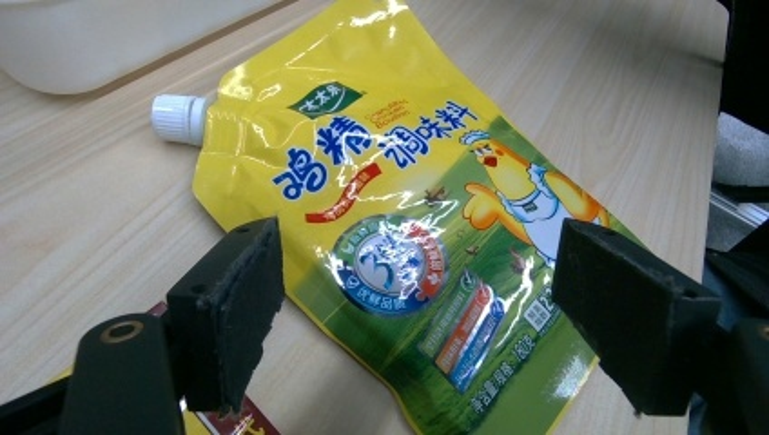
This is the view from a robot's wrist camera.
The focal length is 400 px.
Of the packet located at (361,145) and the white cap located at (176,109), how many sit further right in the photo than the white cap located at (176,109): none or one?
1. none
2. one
2

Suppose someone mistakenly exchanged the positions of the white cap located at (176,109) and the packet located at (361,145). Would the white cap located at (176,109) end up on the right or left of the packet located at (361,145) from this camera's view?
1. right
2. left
1

